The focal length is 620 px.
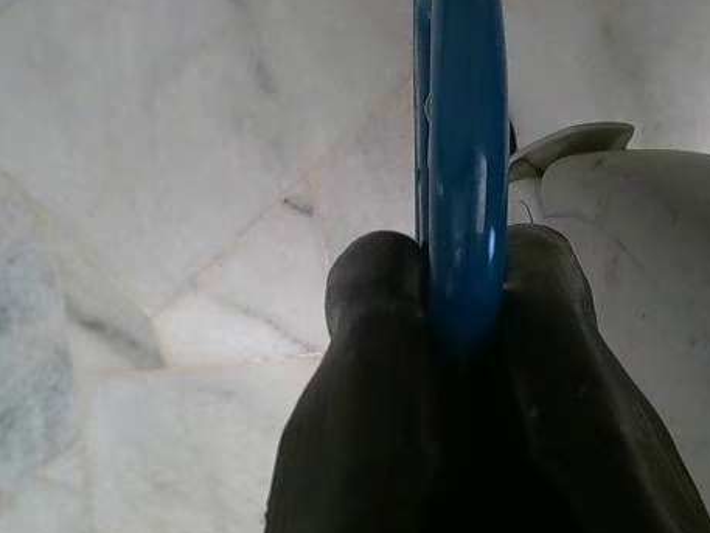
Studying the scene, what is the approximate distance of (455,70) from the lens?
0.065m

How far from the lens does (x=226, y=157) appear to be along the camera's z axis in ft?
2.058

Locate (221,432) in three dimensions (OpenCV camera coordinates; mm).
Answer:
(-144, 183, 703)

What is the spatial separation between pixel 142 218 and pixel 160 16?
20.0 centimetres

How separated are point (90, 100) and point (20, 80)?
74mm

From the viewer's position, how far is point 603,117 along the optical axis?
0.566 m

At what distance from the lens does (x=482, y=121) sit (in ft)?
0.210

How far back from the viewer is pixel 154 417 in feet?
2.323

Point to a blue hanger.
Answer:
(466, 103)

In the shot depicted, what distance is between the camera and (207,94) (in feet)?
2.023

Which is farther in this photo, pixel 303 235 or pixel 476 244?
pixel 303 235

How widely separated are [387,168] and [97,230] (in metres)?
0.311

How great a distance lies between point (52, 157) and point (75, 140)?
3.2 cm

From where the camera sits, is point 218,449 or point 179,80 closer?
point 179,80

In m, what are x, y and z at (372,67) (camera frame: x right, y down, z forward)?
(0.018, -0.188, 0.586)

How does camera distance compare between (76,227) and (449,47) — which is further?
(76,227)

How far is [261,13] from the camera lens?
0.592 m

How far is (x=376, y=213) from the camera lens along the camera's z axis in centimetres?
61.4
